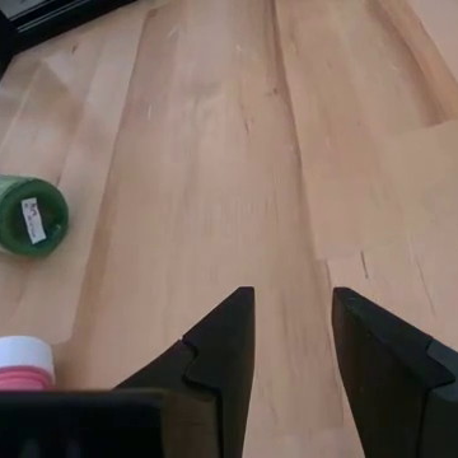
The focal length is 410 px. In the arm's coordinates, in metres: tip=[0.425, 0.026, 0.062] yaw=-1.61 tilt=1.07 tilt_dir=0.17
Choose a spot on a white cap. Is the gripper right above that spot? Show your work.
White cap: pixel (14, 350)
Spot straight below the gripper: (347, 382)
Offset right in the picture ≈ -0.144 m
Offset up in the picture ≈ 0.019 m
Picture right, in the arm's axes = (cos(yaw), sin(yaw)) = (cos(-1.61), sin(-1.61)) = (-0.039, -0.999)
Picture up, in the arm's axes = (-sin(yaw), cos(yaw)) = (0.999, -0.039)
Move = offset right · picture right + offset up · picture up = -0.144 · (-0.039, -0.999) + 0.019 · (0.999, -0.039) = (0.025, 0.143) m
New position = tip + move = (0.425, 0.026) + (0.025, 0.143) = (0.450, 0.169) m
Distance to move = √(0.025² + 0.143²) = 0.145 m
Lined up (within 0.02 m)? 0.145 ≥ 0.02, so no
